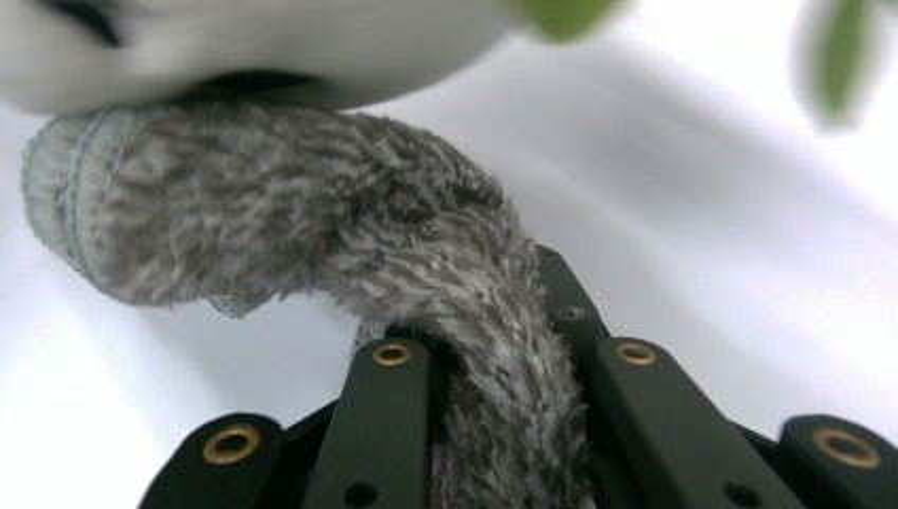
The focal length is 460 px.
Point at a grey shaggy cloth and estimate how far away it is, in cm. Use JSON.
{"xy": [248, 202], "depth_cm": 7.7}
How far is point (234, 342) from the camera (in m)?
0.154
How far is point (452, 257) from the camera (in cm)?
8.1
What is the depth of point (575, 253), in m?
0.151
